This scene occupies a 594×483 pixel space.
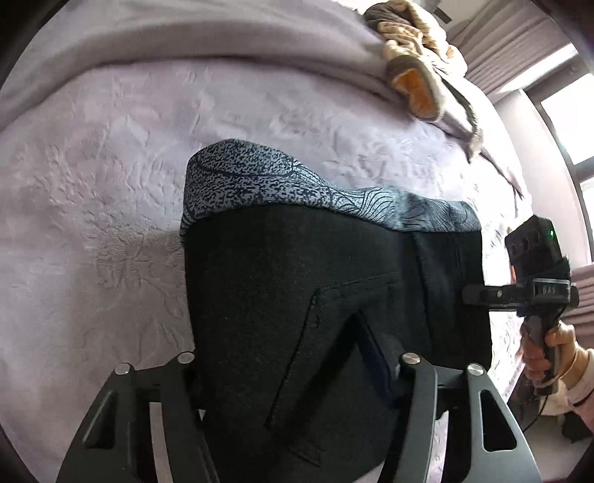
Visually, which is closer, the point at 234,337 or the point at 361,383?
the point at 234,337

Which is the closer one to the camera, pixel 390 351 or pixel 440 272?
pixel 390 351

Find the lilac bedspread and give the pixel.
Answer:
(92, 186)

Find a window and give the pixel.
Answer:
(568, 123)

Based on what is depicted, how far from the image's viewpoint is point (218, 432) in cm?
6.2

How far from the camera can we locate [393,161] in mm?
224

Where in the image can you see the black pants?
[297, 297]

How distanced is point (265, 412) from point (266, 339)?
0.031 metres

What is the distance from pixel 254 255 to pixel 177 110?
6.23 inches

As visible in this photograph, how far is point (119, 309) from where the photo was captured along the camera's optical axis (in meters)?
0.110

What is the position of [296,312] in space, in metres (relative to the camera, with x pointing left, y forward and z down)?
(0.001, 0.094, 0.026)

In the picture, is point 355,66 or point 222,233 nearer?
point 222,233

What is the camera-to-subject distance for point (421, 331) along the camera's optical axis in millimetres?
138

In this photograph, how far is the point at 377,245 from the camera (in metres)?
0.136

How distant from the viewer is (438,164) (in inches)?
10.56

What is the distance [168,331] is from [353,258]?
0.120 meters

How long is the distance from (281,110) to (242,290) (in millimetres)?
178

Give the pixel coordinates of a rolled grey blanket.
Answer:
[186, 33]

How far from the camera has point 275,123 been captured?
180 mm

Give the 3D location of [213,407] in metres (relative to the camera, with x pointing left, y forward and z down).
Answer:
(0.032, 0.066, 0.058)

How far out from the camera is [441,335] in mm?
144
